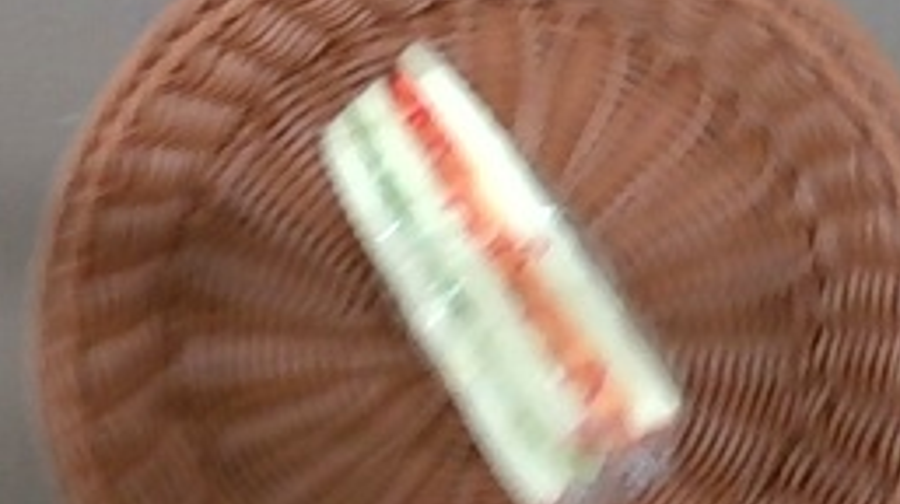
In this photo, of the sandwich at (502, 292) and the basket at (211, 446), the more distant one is the basket.
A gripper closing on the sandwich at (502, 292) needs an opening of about 5.4 cm.
